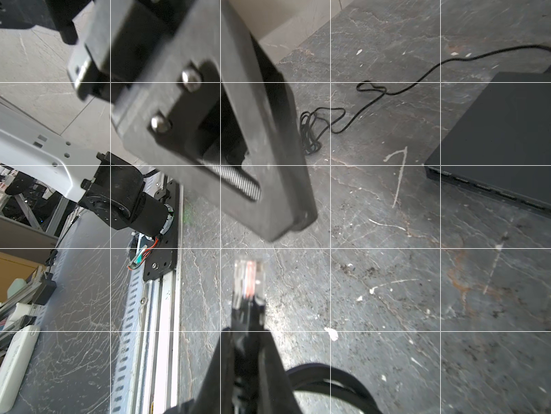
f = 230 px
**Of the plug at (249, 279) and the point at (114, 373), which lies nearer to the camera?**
plug at (249, 279)

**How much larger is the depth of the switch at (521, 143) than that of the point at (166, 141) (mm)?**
105

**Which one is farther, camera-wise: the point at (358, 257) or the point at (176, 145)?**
point at (358, 257)

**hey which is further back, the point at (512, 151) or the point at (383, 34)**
point at (383, 34)

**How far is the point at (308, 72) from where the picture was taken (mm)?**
426

